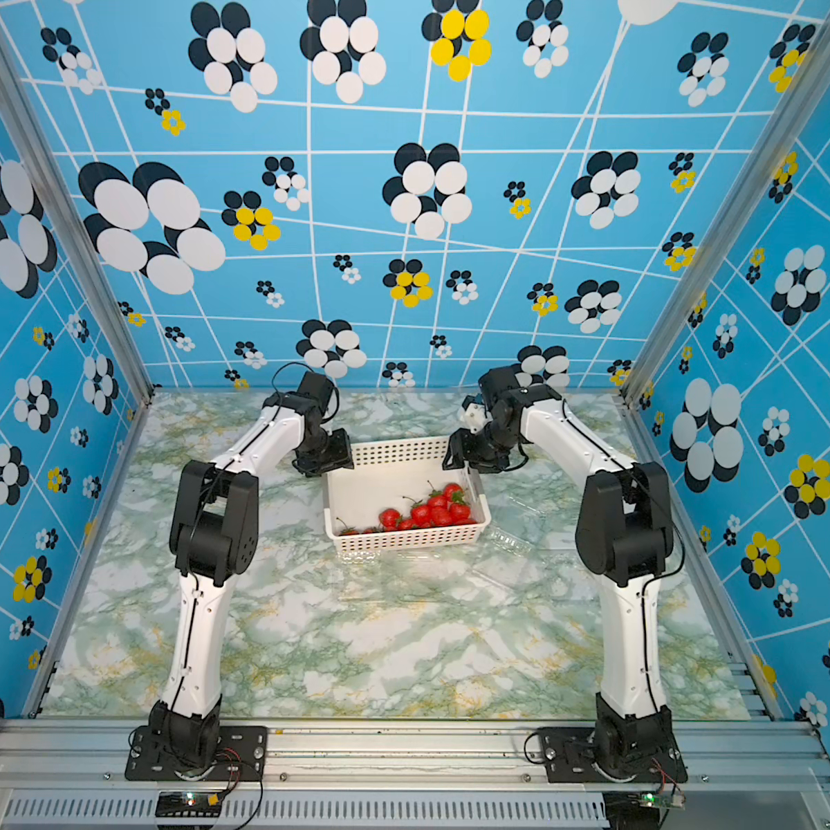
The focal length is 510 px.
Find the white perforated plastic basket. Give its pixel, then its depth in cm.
(395, 494), 104.6 cm
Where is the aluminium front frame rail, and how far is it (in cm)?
(56, 774), 74.7 cm
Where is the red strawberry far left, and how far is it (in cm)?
(389, 517), 97.5 cm
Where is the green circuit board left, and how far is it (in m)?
(167, 805), 0.729 m
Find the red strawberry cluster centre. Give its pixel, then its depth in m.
(436, 512), 0.975 m
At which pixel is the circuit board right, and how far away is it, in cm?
(626, 808), 71.5 cm
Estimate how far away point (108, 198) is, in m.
0.907
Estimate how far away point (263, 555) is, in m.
0.962
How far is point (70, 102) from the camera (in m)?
0.795
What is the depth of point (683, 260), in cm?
99.6
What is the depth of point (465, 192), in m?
0.907
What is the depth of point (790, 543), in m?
0.813
